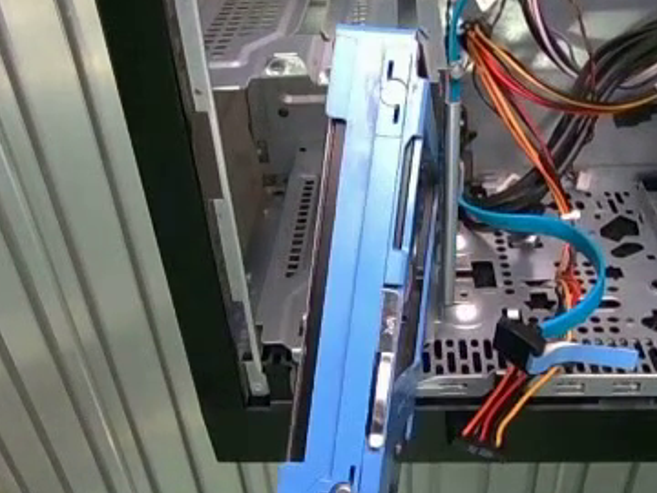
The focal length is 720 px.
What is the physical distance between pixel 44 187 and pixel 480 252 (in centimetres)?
27.1

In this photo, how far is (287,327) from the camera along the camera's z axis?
304 millimetres

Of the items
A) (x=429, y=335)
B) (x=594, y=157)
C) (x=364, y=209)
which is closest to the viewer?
(x=364, y=209)

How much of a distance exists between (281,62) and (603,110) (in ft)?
0.520

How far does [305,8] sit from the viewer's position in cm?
28.8

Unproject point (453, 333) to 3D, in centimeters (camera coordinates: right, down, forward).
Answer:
(5.5, 3.8, 31.3)

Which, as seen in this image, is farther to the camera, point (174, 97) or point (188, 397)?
point (188, 397)

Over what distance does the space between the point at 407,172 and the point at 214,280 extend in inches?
3.97

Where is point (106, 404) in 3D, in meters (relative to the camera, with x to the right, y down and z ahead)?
(-0.173, 0.124, 0.571)

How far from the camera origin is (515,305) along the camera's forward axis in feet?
1.088

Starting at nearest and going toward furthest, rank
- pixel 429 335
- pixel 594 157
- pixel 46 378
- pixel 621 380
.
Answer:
pixel 621 380
pixel 429 335
pixel 594 157
pixel 46 378

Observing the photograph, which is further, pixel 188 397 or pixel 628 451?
pixel 188 397

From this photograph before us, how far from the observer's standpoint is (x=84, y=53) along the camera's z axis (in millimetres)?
403

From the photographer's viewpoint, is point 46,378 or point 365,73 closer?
point 365,73

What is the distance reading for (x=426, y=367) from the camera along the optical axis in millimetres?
295

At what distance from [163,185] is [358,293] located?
0.286ft

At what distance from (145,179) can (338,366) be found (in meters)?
0.097

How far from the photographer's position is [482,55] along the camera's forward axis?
1.068 ft

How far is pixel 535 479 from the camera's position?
579 mm

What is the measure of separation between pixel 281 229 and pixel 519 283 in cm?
12.0

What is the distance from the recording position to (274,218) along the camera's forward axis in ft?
1.263

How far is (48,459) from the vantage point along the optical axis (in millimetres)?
617

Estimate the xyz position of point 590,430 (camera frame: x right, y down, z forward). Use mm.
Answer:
(107, 75, 288)
